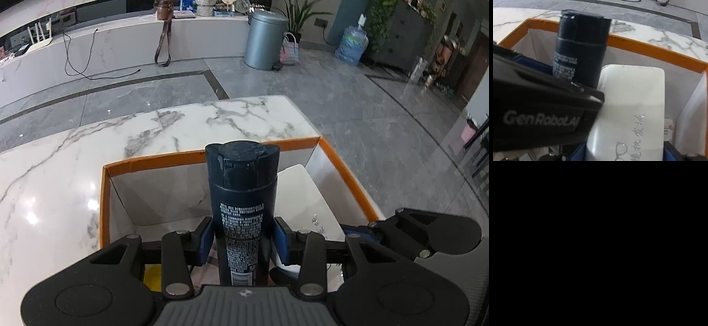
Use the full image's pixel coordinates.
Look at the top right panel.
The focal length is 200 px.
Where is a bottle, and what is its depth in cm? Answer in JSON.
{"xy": [582, 53], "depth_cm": 12.4}
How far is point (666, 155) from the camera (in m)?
0.127
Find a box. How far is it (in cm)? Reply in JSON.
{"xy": [653, 51], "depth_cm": 18.9}
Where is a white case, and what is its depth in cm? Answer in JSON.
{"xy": [631, 116], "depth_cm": 14.3}
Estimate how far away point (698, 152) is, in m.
0.144
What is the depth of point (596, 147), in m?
0.133
